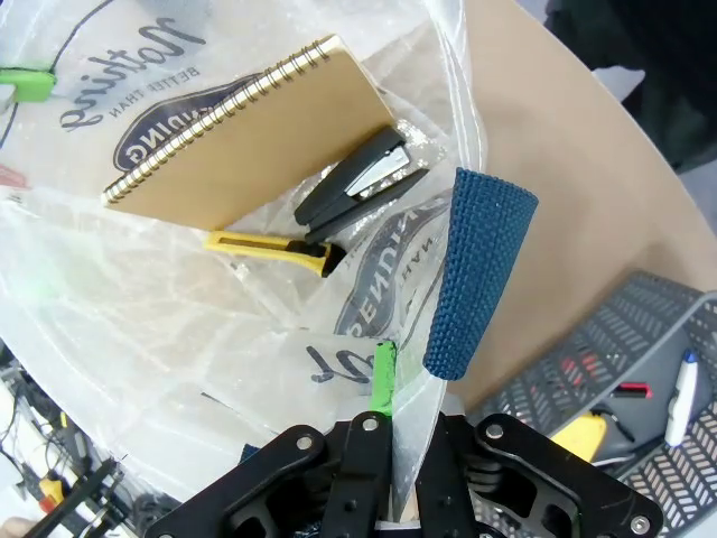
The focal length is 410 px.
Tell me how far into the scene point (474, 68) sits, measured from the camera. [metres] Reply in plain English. It's about 0.311 m away.
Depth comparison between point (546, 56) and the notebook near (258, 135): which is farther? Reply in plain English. That's point (546, 56).
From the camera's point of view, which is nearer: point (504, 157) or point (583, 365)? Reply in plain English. Point (583, 365) sits closer.
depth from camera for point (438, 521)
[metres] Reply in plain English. It's about 0.070 m away.
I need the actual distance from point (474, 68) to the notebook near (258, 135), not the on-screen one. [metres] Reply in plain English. About 0.198 m apart.
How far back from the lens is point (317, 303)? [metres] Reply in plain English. The camera is 0.358 m from point (317, 303).
